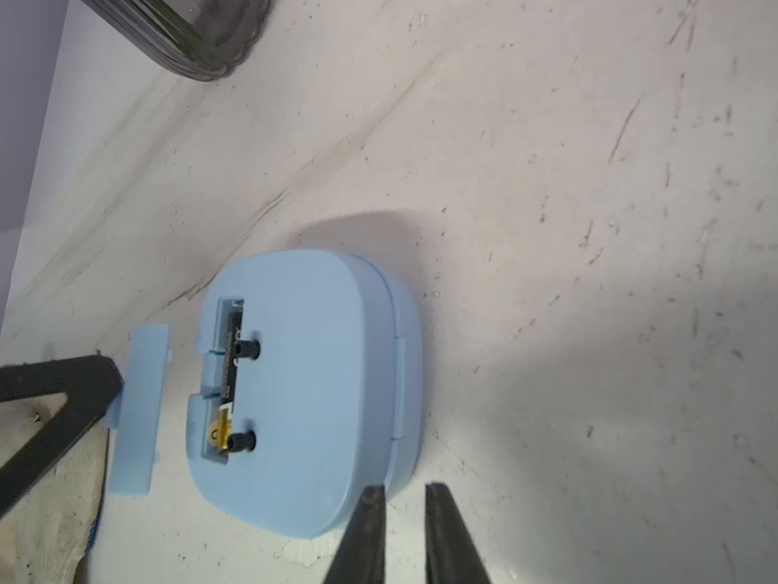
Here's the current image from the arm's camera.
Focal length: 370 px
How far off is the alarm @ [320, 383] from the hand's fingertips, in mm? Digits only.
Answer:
41
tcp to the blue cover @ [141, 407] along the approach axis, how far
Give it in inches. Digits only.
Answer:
1.6
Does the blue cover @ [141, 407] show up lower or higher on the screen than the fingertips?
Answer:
higher
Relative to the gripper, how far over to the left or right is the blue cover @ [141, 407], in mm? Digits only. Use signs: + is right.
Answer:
-96
